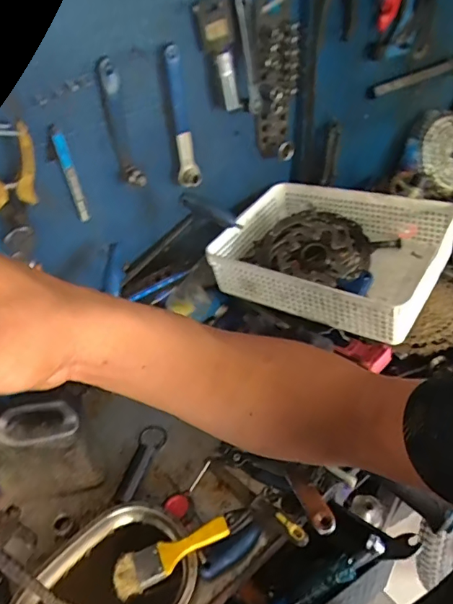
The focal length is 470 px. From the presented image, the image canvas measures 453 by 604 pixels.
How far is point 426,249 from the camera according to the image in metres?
0.767

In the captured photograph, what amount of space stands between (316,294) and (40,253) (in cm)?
37.6

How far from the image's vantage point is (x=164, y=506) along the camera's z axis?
606 mm

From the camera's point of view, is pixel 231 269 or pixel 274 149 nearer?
pixel 231 269

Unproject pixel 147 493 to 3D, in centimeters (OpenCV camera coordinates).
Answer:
(-10.7, 25.9, 64.3)

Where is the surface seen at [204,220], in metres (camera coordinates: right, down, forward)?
(-0.033, -0.122, 0.708)

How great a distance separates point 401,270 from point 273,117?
0.324 meters

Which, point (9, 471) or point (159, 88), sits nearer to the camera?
point (9, 471)

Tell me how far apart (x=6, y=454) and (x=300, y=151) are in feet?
2.219

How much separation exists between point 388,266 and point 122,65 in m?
0.484

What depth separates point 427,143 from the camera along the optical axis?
106.4cm

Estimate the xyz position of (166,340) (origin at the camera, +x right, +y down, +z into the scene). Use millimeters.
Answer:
(-33, 21, 264)

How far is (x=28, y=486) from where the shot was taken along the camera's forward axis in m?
0.587

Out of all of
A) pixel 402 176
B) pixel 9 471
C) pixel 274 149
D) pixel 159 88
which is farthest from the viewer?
pixel 402 176

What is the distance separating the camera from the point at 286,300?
0.715m

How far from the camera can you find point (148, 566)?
0.547 metres

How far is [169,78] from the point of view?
0.633m

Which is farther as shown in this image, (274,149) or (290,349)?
(274,149)

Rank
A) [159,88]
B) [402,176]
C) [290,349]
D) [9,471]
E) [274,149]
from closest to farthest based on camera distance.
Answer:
[290,349] → [9,471] → [159,88] → [274,149] → [402,176]

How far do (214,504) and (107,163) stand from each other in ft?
1.563

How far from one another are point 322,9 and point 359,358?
0.524 metres

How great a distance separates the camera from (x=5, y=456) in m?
0.537

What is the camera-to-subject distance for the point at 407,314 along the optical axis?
0.609 m
